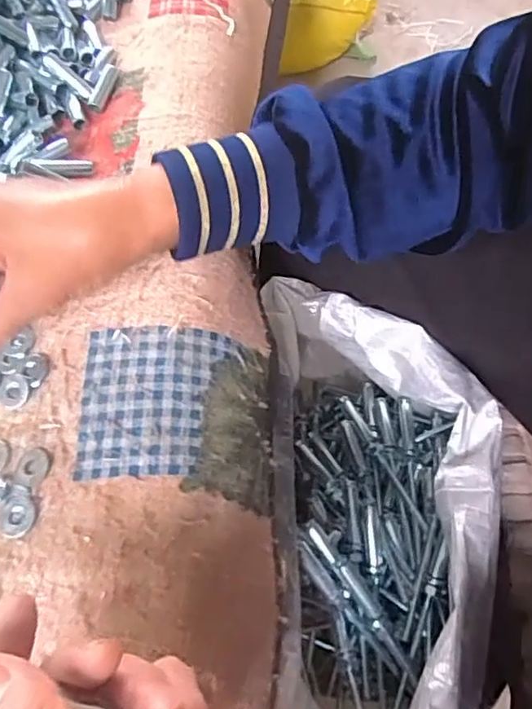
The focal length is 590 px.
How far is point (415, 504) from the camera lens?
1.653 ft

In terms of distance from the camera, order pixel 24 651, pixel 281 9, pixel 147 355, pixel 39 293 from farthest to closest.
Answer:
pixel 281 9, pixel 147 355, pixel 39 293, pixel 24 651

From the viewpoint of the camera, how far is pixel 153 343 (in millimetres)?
344

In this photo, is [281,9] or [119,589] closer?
[119,589]

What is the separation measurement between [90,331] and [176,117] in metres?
0.18

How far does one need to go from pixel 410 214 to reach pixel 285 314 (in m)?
0.17

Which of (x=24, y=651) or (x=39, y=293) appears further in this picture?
(x=39, y=293)

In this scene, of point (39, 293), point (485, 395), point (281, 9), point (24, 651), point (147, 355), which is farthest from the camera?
point (281, 9)

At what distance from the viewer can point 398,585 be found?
18.62 inches

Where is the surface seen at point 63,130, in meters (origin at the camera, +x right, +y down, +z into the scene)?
(-0.153, -0.170, 0.436)

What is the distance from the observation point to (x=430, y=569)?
0.47m

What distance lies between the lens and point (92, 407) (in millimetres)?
334

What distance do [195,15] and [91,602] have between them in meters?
0.44

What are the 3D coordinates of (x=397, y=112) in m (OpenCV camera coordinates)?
(0.068, -0.125, 0.290)

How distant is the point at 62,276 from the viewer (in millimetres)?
282

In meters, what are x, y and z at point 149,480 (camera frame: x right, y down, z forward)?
(-0.058, 0.061, 0.314)

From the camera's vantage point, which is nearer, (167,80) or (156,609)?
(156,609)

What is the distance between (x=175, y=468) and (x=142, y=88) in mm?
298

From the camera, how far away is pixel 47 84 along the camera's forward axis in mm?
444

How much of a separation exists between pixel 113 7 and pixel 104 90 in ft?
0.37

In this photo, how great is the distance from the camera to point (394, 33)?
1254 mm

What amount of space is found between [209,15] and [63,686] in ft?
1.57

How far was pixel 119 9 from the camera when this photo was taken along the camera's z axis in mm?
497
